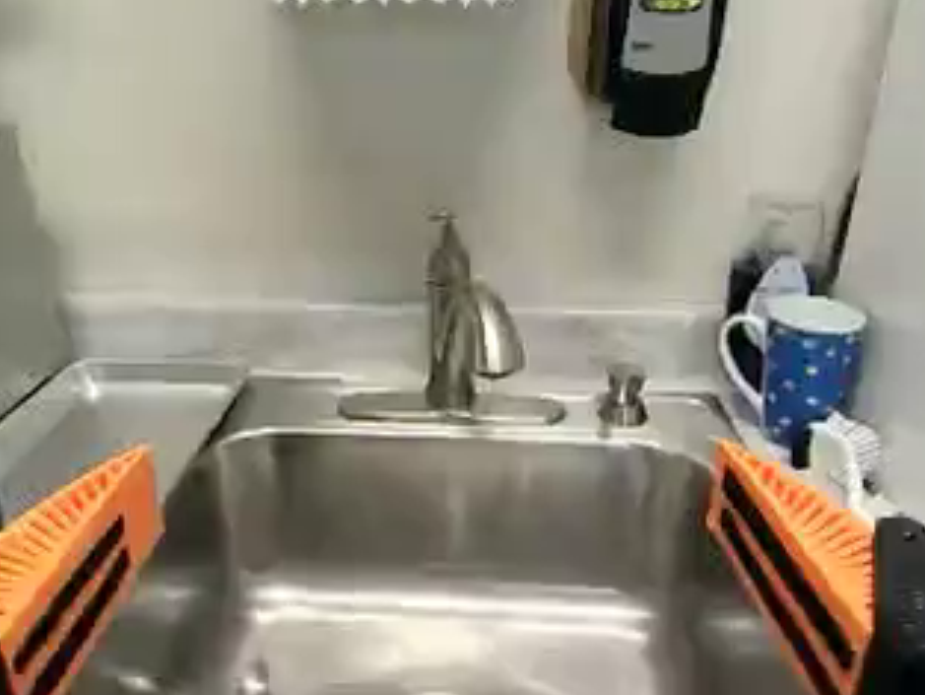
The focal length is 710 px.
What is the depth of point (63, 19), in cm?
78.2
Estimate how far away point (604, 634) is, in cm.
76.6
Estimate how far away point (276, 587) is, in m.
0.813
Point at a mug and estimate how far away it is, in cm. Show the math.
Pixel: (805, 332)
Endpoints: (744, 395), (861, 315)
Size in the image = √((861 − 744)² + (395 − 315)²) = 142 px
Physical size ≈ 14.5 cm
Depth = focal length × physical size / size in the image = 710 × 14.5 / 142 = 72.5 cm
